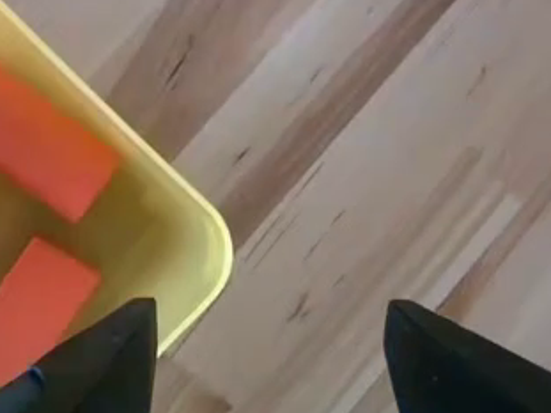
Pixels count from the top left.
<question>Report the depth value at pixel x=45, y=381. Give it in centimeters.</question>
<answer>6.8 centimeters</answer>
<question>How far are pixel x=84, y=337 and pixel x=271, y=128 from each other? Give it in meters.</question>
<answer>0.163 meters</answer>
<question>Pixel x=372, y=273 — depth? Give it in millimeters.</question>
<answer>254 millimeters</answer>
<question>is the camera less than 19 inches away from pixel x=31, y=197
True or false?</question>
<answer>true</answer>
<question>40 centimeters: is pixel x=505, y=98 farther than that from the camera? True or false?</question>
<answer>false</answer>
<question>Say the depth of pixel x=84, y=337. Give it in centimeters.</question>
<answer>8.3 centimeters</answer>
